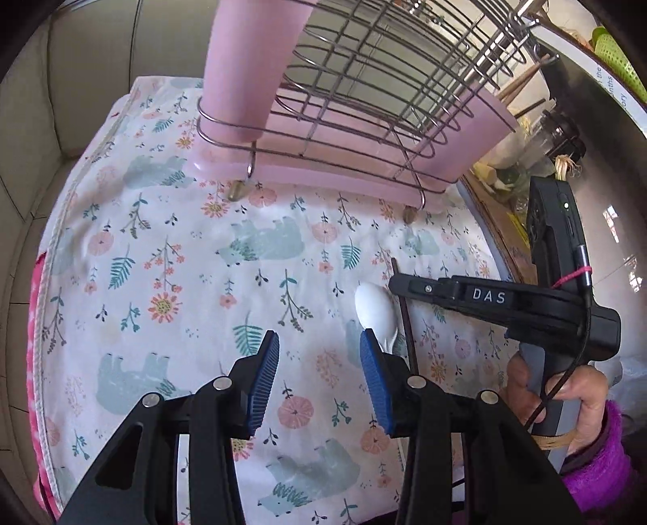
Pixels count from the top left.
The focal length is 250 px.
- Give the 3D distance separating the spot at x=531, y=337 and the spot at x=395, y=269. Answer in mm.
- roughly 135 millimeters
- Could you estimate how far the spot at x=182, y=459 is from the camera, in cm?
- roughly 9.5 centimeters
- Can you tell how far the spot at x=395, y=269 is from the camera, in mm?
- roughly 220 millimeters
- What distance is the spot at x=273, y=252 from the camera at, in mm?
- roughly 181 millimeters
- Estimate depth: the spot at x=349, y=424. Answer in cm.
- roughly 14.3 centimeters
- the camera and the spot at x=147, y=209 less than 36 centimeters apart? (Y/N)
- Y
